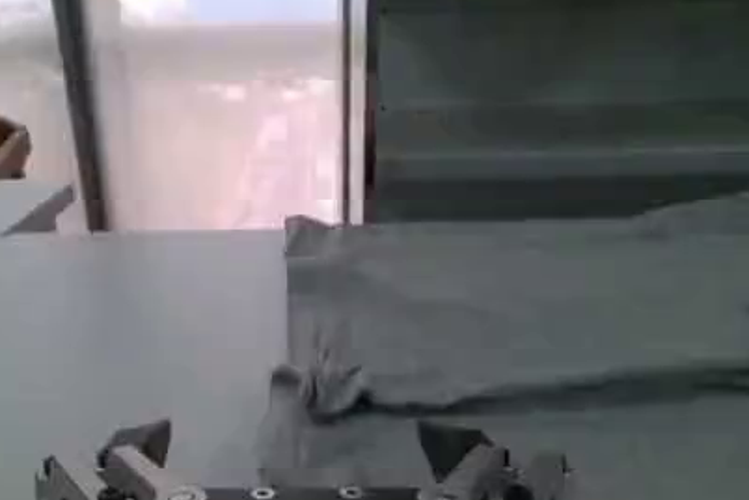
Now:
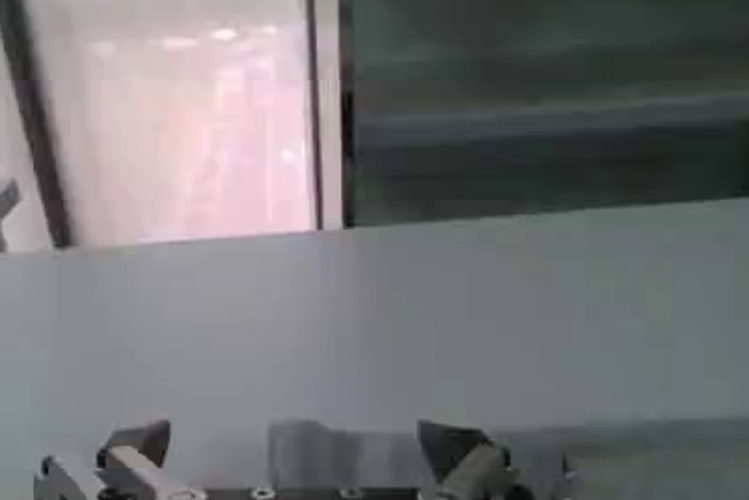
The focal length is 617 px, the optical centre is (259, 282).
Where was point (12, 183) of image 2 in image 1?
[68, 186]
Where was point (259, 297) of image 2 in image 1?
[268, 269]
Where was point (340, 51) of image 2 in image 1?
[364, 89]
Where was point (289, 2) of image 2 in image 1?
[327, 50]
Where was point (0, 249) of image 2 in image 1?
[55, 231]
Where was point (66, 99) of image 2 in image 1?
[116, 128]
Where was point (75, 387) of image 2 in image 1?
[115, 319]
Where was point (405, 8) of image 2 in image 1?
[433, 58]
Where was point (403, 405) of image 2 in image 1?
[370, 341]
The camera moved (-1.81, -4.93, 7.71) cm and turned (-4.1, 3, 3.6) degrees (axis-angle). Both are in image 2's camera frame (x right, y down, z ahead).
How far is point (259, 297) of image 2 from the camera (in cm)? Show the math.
Match in image 1: (268, 269)
Lens distortion: small
Without the rotation = (268, 269) rotated by (4.1, -3, -3.6) degrees = (233, 225)
Shift in y = 225 - 297 = -72 px
Pixels from centre = 225 - 282 = -57 px
Depth = (focal length · move down - pixels from centre · move ahead) / shift = (617 · (-4.93) - (-57) · 7.71) / (-72) = (-3041.81 - (-439.47)) / (-72) = -2602.34 / (-72) = 36.1 cm
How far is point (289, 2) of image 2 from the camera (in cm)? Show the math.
Match in image 1: (327, 50)
Lens distortion: small
Without the rotation = (327, 50) rotated by (4.1, -3, -3.6) degrees = (280, -4)
Shift in x = 280 - 289 = -9 px, too small to triangulate
Depth ≈ 138.6 cm
